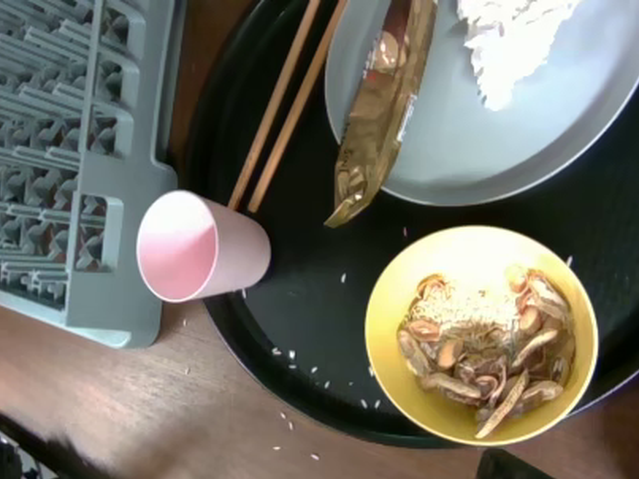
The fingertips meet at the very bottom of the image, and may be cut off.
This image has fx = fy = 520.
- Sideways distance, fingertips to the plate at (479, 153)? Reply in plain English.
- Roughly 14.4 centimeters to the right for the plate at (479, 153).
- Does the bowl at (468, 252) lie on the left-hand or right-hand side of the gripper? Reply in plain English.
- Hmm, right.
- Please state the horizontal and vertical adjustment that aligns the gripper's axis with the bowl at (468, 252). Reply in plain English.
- To line the gripper up with the bowl at (468, 252) in its own frame, it should move 13.3 centimeters to the right and 4.0 centimeters down.
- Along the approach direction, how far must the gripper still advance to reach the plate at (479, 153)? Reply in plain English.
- 25.3 centimeters from the fingertips.
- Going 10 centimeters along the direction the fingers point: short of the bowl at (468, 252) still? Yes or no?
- Yes
